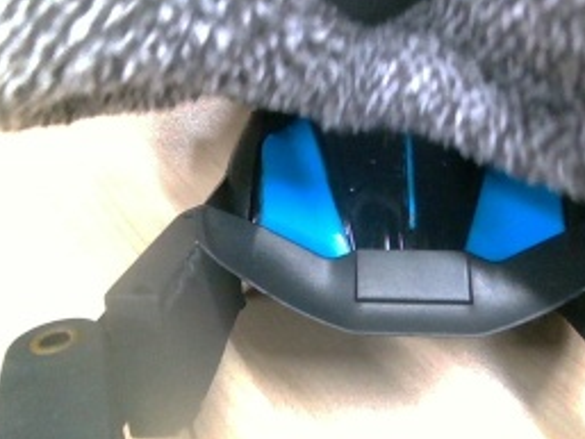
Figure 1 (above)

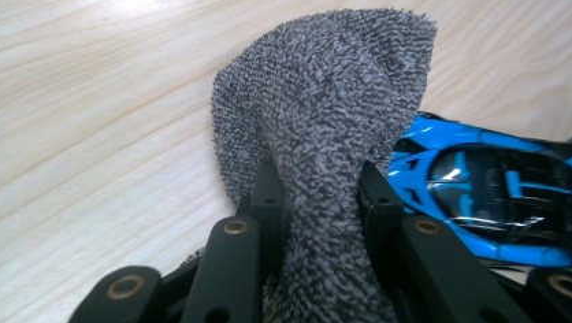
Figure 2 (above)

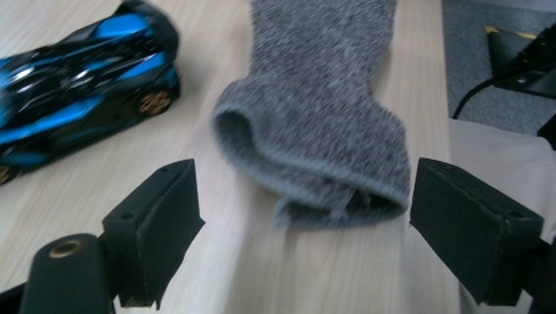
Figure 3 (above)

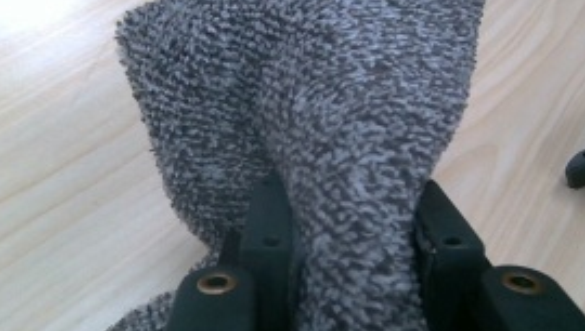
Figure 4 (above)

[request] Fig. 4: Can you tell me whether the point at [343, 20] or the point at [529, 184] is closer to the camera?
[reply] The point at [343, 20].
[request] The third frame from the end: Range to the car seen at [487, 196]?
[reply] 12.5 centimeters.
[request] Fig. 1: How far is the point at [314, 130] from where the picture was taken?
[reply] 7.8 centimeters.
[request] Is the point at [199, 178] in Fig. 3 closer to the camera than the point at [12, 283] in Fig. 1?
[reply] Nope.
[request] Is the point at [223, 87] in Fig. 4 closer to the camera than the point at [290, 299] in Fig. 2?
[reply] Nope.
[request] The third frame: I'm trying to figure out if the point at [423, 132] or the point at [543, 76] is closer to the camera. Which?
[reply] The point at [423, 132].
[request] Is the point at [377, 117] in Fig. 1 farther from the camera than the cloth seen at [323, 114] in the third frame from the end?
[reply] Nope.
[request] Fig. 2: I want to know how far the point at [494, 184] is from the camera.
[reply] 12.7 centimeters.
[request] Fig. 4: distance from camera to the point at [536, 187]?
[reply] 23.5 centimeters.
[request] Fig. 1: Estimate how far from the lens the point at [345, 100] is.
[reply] 6.5 centimeters.
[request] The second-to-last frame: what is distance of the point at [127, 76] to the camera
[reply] 15.9 centimeters.
